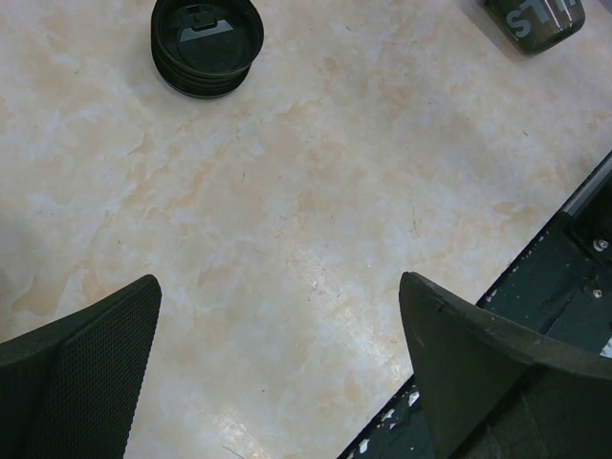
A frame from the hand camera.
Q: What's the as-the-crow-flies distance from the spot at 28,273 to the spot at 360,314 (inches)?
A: Close to 10.7 in.
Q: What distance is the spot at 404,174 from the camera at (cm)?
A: I'd estimate 42.6 cm.
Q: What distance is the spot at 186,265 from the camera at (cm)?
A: Depth: 33.7 cm.
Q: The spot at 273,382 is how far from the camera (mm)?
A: Depth: 330 mm.
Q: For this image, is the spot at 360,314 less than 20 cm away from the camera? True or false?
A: false
